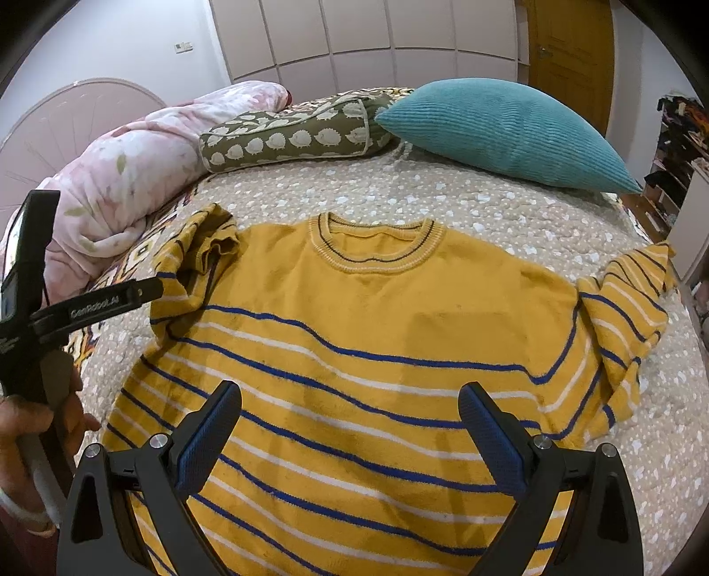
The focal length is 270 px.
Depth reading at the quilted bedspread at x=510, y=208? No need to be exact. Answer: About 29 centimetres.
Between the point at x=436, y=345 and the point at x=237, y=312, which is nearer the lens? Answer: The point at x=436, y=345.
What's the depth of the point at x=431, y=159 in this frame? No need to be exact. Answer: About 39 centimetres.
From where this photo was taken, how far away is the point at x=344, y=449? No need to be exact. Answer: About 15 centimetres.
